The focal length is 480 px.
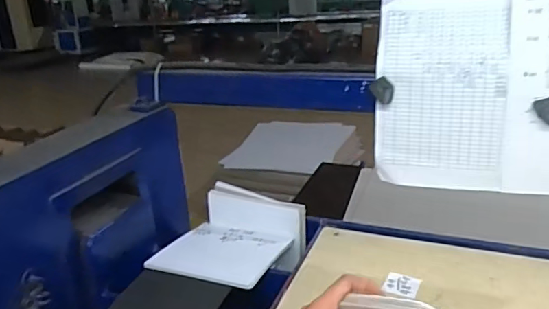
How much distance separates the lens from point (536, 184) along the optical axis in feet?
2.302

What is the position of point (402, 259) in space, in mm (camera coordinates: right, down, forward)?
(211, 173, 792)

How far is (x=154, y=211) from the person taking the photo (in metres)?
0.901

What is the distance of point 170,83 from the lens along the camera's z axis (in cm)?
90.7

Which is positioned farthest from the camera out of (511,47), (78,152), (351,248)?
(351,248)

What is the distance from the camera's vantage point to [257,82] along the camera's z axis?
831mm

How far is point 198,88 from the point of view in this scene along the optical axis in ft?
2.907

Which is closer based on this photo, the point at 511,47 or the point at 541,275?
the point at 511,47

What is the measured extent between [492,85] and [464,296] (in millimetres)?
302

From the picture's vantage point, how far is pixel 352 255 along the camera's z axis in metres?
0.804

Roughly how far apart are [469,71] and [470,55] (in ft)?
0.073

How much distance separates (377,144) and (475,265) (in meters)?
0.247

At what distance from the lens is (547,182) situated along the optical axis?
69.8 cm

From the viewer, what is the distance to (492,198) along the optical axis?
1.965m

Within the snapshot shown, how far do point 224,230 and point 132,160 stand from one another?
0.756 feet

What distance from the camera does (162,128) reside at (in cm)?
91.4

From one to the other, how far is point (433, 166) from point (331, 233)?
0.728ft

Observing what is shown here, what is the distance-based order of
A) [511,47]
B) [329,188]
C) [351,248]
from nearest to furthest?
[511,47] < [351,248] < [329,188]

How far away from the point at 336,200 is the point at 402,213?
1.151 ft

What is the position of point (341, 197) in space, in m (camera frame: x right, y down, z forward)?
(0.264, 0.169, 1.895)

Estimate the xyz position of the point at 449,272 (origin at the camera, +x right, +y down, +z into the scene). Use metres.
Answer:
(0.274, 0.184, 0.749)

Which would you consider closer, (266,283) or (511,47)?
(511,47)

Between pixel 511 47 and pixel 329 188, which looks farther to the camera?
pixel 329 188
